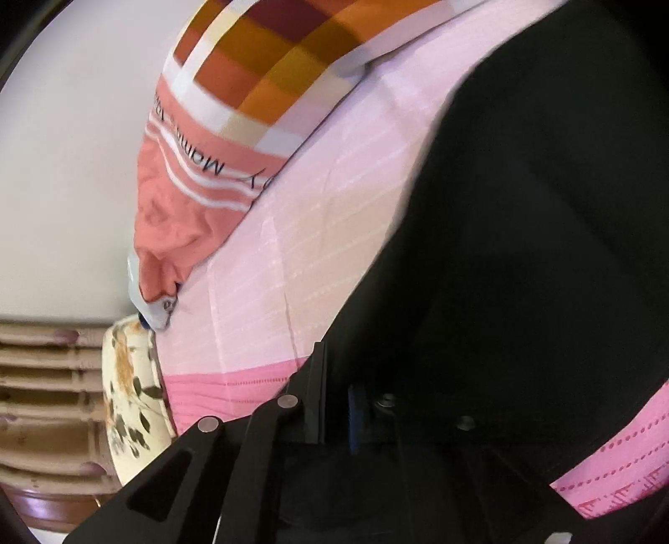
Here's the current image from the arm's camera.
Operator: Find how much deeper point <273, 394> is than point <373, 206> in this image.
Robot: approximately 4.0 cm
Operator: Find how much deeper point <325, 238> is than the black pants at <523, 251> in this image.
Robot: approximately 5.4 cm
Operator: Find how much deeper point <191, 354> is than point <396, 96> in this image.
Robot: approximately 13.9 cm
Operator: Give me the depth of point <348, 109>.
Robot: approximately 11.8 cm
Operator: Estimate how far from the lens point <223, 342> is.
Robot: approximately 19.3 cm
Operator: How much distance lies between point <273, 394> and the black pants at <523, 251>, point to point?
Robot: approximately 15.6 cm
